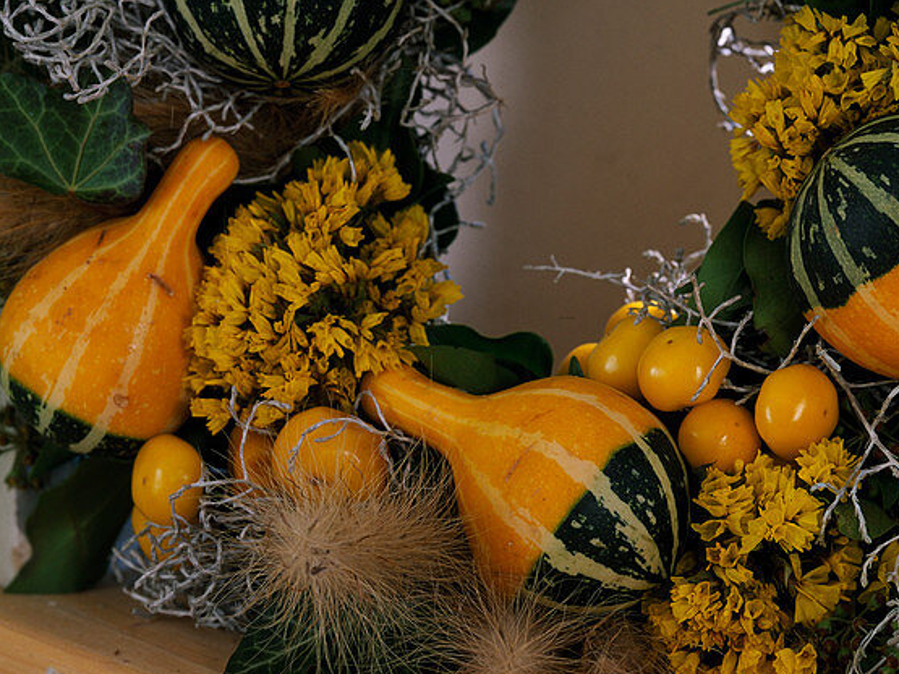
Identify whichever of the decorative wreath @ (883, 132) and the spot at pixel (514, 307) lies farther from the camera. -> The spot at pixel (514, 307).
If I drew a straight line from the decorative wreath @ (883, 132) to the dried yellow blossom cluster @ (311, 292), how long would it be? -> 14.5cm.
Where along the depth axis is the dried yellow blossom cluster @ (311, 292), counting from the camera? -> 61.2cm.
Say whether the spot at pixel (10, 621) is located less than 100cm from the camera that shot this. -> Yes.
